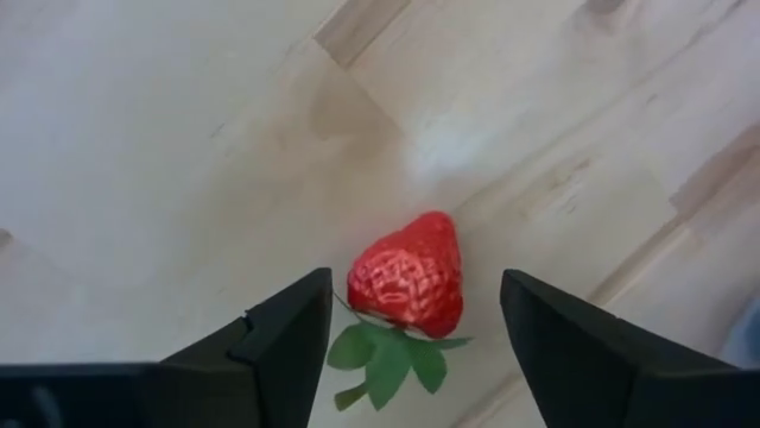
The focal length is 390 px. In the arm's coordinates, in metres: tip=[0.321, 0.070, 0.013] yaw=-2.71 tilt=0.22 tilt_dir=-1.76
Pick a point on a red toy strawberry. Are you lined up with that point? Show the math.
Red toy strawberry: at (407, 276)
Spot straight below the gripper: (418, 286)
Offset right in the image ~ -0.005 m
Offset up in the image ~ 0.007 m
Image right, in the arm's axes = (cos(yaw), sin(yaw)) = (cos(-2.71), sin(-2.71)) = (-0.908, -0.418)
Image up, in the arm's axes = (-sin(yaw), cos(yaw)) = (0.418, -0.908)
Move = offset right * image right + offset up * image up = -0.005 * (-0.908, -0.418) + 0.007 * (0.418, -0.908) = (0.007, -0.004) m
Target = tip + move = (0.321, 0.070) + (0.007, -0.004) = (0.328, 0.066) m
Distance to move = sqrt(0.007**2 + (-0.004)**2) = 0.008 m
Lined up (within 0.02 m)? 0.008 < 0.02, so yes
